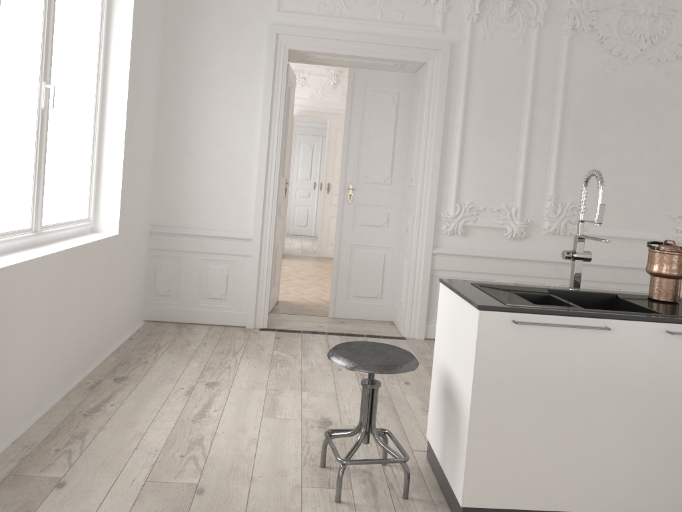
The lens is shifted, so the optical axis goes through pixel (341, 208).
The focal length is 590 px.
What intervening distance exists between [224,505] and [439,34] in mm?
4080

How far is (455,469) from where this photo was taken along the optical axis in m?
2.36

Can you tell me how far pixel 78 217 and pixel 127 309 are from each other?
2.91 ft

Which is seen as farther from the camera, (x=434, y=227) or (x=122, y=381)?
(x=434, y=227)

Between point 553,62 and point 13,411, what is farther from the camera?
point 553,62

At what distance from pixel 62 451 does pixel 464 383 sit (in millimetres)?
1815

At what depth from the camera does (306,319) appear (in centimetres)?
557

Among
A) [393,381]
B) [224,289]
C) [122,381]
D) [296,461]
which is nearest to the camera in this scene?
[296,461]

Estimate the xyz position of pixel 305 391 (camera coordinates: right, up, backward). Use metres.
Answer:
(-0.22, -1.13, -3.66)

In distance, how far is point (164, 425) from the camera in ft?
9.88

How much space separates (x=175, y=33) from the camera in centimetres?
496

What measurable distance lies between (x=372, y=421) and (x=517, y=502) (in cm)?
65

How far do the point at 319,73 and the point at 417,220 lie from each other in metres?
5.73

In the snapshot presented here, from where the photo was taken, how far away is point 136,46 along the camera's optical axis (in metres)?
4.21

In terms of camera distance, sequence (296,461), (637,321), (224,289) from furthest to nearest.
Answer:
(224,289)
(296,461)
(637,321)

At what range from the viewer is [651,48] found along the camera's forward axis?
5.23m

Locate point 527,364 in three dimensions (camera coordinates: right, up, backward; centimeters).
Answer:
(72, -59, -225)

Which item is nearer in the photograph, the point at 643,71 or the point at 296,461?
the point at 296,461

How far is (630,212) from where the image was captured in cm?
530

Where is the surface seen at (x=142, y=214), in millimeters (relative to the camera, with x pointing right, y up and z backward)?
(-1592, -44, -4715)

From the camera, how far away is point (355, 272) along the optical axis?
225 inches

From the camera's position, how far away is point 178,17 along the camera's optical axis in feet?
16.3

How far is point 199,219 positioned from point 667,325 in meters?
3.73
